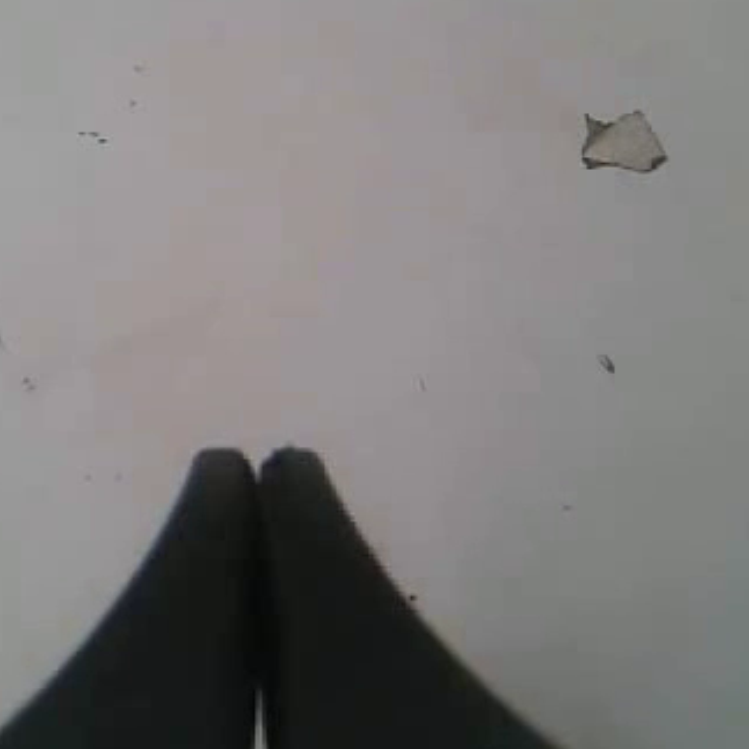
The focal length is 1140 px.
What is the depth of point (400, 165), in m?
0.296
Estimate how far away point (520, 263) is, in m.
0.272
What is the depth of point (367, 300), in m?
0.268
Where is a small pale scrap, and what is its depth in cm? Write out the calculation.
Location: (622, 142)
Edges: (585, 142), (659, 142)
Apparent span = 659 − 585 = 74 px
Physical span ≈ 1.9 cm
Depth = focal length × physical span ÷ apparent span = 1140 × 1.9 ÷ 74 = 29.3 cm
